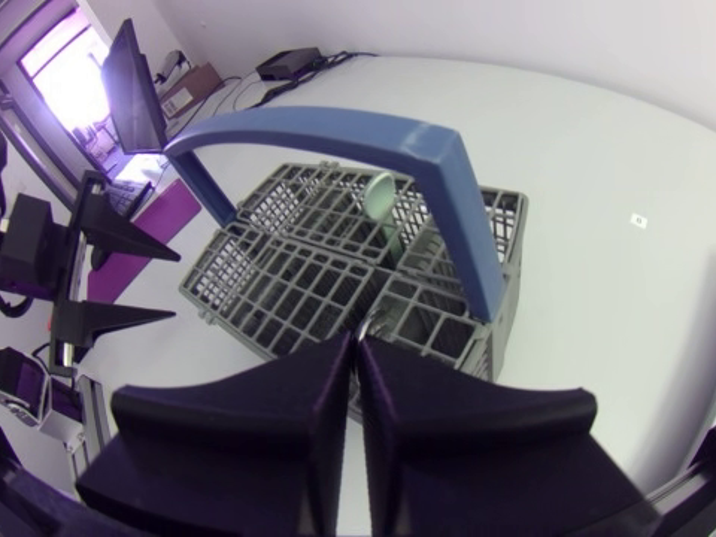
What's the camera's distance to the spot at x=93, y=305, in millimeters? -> 181 mm
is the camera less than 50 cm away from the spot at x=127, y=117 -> nope
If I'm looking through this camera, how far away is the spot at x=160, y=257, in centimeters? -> 24 cm
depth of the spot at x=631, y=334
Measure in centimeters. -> 20 cm
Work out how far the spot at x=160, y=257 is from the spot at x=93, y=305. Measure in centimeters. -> 7 cm
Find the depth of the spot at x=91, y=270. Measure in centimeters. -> 66 cm
